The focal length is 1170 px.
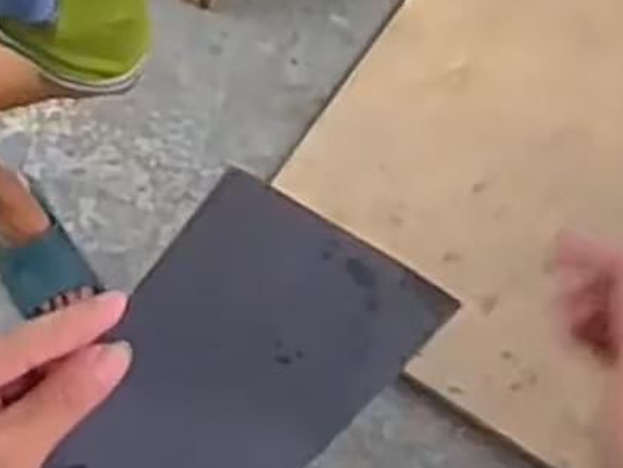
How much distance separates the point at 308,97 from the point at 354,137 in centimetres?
9.4

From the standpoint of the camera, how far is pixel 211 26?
1.80 metres

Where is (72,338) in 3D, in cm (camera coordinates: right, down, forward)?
(-9.2, 4.0, 44.3)

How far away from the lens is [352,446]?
5.125 ft

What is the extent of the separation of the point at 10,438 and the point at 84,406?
3.3 cm

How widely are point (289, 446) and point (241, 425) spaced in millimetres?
23

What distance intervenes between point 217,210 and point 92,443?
117 millimetres

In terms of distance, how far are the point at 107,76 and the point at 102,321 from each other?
784 mm

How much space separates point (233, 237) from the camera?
0.44 m

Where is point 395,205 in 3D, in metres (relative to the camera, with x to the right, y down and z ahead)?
(0.116, -0.038, 1.693)

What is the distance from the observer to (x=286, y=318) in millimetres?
466

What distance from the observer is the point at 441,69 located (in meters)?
1.79

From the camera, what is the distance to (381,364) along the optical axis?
1.559 feet

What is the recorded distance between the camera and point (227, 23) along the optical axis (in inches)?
70.96

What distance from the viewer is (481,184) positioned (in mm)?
1704

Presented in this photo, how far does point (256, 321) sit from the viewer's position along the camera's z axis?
1.526 feet

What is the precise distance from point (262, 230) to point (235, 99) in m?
1.33

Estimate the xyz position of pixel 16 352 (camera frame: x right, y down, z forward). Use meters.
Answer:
(-0.112, 0.045, 0.435)
